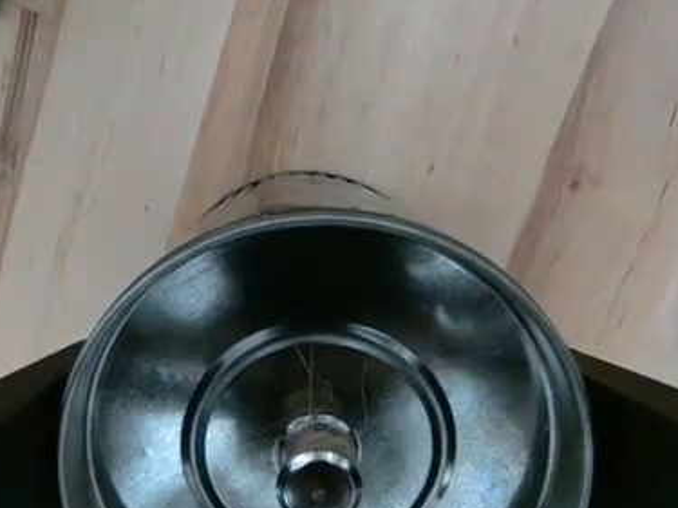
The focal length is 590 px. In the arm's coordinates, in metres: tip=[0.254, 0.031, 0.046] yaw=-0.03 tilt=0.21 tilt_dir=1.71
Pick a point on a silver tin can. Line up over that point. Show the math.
Silver tin can: pixel (315, 427)
Where the gripper would land: (319, 371)
Error right in the image ≈ -0.002 m
Error up in the image ≈ -0.001 m
Image right, in the arm's axes = (cos(yaw), sin(yaw)) = (cos(-0.03), sin(-0.03)) = (1.000, -0.030)
Image up, in the arm's axes = (-sin(yaw), cos(yaw)) = (0.030, 1.000)
Move = error right · image right + error up · image up = -0.002 · (1.000, -0.030) + (-0.001) · (0.030, 1.000) = (-0.002, -0.001) m
Goal = tip + move = (0.254, 0.031) + (-0.002, -0.001) = (0.252, 0.030) m
Distance to move = √((-0.002)² + (-0.001)²) = 0.002 m
Already lined up (within 0.02 m)? 0.002 < 0.02, so yes
